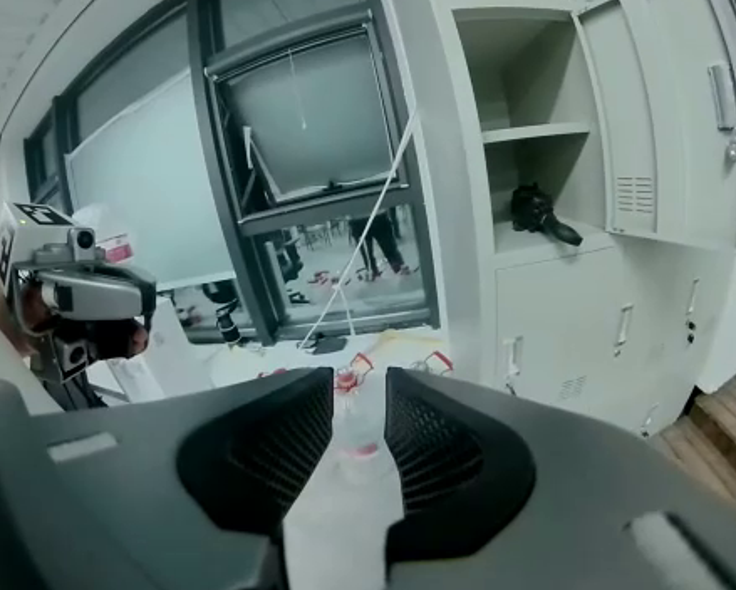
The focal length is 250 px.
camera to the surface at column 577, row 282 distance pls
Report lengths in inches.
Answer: 15.9
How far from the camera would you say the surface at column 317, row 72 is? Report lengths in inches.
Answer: 36.0
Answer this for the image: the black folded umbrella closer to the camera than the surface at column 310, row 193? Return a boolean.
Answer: True
